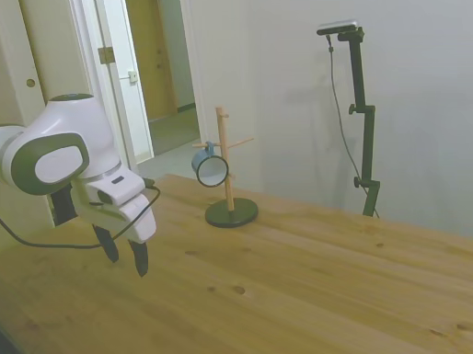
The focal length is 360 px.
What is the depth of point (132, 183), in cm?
60.1
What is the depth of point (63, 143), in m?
0.528
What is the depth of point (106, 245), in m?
0.712
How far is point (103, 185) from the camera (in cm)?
59.4
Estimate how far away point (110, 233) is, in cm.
71.8
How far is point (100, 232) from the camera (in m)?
0.703
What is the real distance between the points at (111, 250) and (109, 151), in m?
0.237
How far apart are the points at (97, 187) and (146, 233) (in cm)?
11.2
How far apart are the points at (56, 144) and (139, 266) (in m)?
0.282
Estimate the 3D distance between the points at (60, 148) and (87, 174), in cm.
8.3
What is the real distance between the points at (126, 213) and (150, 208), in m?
0.044
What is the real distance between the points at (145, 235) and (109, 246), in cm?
15.8
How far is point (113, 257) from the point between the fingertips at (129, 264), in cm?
4.1
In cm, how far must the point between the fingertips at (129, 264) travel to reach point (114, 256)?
4.1
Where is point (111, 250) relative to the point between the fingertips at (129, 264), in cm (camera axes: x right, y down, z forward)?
-3.8, -2.3, 1.4
